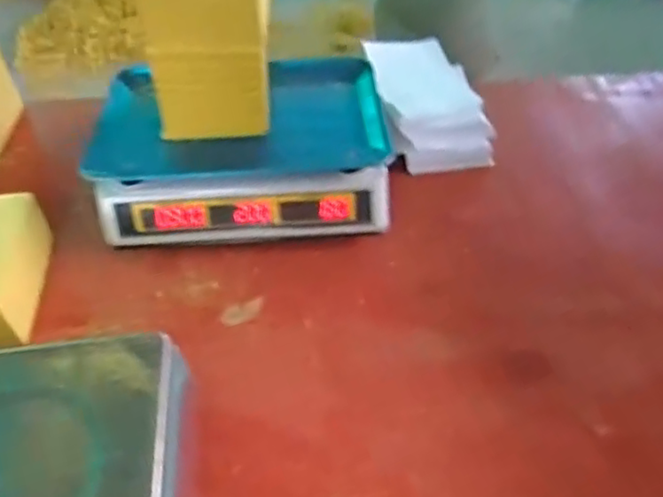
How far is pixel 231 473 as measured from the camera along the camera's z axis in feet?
1.708

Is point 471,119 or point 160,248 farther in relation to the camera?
point 471,119

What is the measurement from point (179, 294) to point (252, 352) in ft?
0.383

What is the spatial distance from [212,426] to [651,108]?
0.787 metres

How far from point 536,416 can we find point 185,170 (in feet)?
1.412

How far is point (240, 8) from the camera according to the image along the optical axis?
0.616m

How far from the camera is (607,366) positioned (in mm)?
570

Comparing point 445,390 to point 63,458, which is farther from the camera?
point 445,390

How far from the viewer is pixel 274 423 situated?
0.554 metres

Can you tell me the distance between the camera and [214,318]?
64.2 centimetres

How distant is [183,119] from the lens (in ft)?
2.235

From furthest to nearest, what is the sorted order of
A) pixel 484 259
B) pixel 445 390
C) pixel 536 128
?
1. pixel 536 128
2. pixel 484 259
3. pixel 445 390

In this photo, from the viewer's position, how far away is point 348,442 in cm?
54.4

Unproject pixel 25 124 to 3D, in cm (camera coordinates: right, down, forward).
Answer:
(-47.0, -19.0, 96.4)

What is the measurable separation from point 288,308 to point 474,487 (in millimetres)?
253

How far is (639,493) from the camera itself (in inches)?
19.90

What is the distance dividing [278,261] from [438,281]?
178 mm

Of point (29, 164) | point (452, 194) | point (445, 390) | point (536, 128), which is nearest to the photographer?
point (445, 390)

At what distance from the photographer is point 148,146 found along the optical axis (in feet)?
2.276

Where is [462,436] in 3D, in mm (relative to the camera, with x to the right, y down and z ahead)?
(113, 162, 544)

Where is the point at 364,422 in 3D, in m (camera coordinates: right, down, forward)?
(0.029, 0.154, 0.557)

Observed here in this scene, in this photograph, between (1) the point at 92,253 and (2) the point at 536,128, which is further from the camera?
(2) the point at 536,128

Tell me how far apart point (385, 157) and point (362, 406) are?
0.880 feet
